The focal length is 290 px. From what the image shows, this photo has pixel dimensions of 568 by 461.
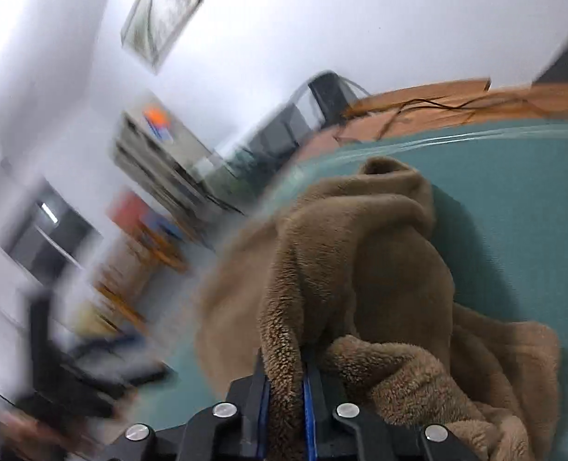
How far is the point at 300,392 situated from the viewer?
8.4 cm

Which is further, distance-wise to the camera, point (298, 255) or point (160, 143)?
point (160, 143)

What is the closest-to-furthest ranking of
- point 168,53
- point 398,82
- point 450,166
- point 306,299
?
point 306,299 < point 450,166 < point 398,82 < point 168,53

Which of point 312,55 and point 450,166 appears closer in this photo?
point 450,166

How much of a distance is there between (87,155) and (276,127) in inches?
122.73

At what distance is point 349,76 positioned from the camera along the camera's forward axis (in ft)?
5.914

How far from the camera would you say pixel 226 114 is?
2729mm

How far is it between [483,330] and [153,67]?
3355 millimetres

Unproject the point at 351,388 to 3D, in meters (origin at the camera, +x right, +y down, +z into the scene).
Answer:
(0.025, 0.056, 0.089)

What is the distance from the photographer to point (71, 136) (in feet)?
10.960

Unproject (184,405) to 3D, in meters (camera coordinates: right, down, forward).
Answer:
(-0.141, 0.234, 0.321)

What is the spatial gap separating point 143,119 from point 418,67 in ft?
9.452

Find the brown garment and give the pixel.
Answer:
[375, 288]

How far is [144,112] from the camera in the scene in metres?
2.936

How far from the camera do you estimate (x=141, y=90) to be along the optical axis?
112.79 inches

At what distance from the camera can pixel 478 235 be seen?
8.91 inches

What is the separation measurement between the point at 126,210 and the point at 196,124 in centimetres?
150.5

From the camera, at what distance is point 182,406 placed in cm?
32.1
